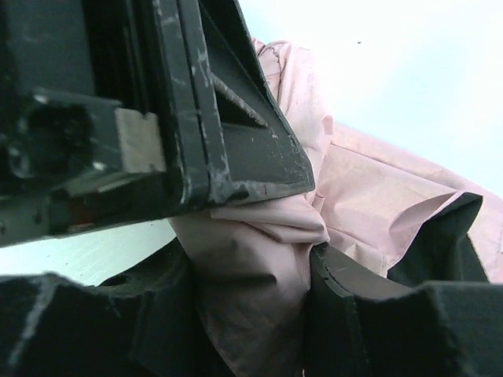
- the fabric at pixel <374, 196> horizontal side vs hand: right
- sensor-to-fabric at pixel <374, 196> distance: 0.17 meters
